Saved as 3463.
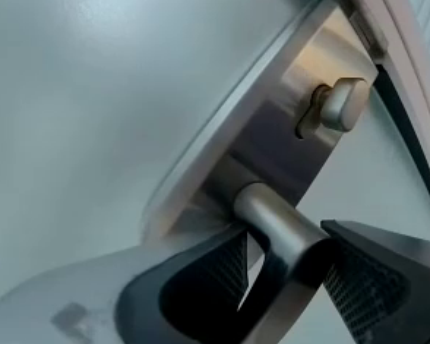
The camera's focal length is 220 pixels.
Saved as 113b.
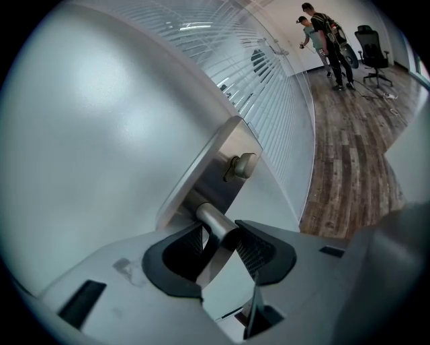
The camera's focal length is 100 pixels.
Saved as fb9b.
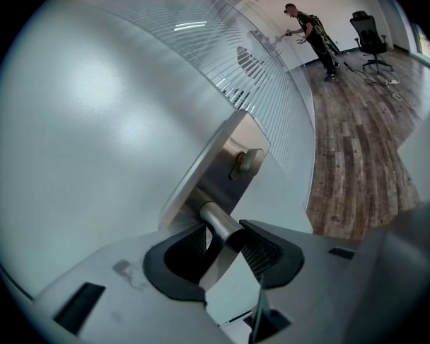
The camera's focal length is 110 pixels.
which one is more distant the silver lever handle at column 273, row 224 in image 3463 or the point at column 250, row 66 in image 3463 That's the point at column 250, row 66 in image 3463.
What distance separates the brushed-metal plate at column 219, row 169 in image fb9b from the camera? That's 11 cm.
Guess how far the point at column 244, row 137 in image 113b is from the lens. Close to 12 cm.
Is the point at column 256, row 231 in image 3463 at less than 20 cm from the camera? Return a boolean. True
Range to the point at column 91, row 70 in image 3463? Estimated at 9 cm.
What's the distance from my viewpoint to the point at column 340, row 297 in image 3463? The point at column 340, row 297 in image 3463 sits about 8 cm away.
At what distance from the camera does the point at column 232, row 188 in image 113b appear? Around 12 cm.
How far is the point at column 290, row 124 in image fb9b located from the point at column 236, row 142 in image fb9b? Estimated: 66 cm.
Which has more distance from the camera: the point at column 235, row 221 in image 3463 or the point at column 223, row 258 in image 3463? The more distant is the point at column 235, row 221 in image 3463.
